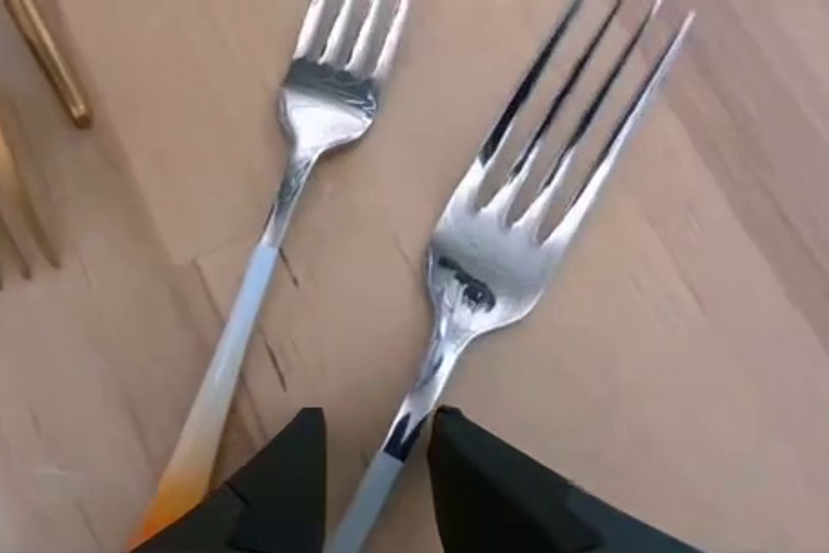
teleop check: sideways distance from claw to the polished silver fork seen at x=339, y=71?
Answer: left by 0.009 metres
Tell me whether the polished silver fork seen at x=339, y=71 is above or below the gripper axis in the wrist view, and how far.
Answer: up by 0.063 metres
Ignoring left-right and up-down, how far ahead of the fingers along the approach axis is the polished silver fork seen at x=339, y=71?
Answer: around 0.040 metres
